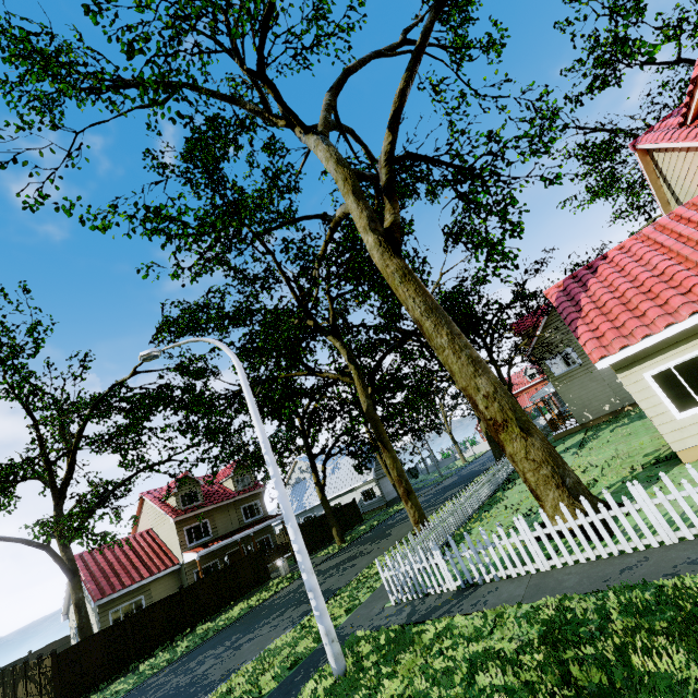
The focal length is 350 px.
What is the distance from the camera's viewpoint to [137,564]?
79.5 ft

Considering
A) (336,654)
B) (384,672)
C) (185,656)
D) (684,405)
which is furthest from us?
(185,656)

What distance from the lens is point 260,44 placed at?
13.5 metres

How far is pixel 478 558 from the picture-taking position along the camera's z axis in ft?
26.8

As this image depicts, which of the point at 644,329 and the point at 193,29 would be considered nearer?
the point at 644,329

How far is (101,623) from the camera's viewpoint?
69.2ft

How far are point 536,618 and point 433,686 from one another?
1.97m

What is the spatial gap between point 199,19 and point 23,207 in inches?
410

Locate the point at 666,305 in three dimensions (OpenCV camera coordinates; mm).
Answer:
(8775, -1189, 9633)

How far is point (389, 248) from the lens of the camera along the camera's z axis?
11.4 metres

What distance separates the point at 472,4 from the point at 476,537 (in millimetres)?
28744

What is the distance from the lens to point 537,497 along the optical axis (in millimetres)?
8906

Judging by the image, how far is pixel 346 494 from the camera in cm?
3875

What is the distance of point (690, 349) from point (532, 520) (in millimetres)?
6409

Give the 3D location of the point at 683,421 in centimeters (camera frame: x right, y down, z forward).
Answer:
(892, 194, 931)

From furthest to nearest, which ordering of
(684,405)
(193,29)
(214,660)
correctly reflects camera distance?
(193,29)
(214,660)
(684,405)

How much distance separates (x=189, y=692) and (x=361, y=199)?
1632cm

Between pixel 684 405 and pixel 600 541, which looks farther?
pixel 684 405

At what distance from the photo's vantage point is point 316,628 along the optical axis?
1037 cm

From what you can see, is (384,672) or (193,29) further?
(193,29)

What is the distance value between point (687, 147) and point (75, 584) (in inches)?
1280

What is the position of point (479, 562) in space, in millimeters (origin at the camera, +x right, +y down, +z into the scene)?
(3049, 4988, 8164)

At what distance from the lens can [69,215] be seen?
1302 cm
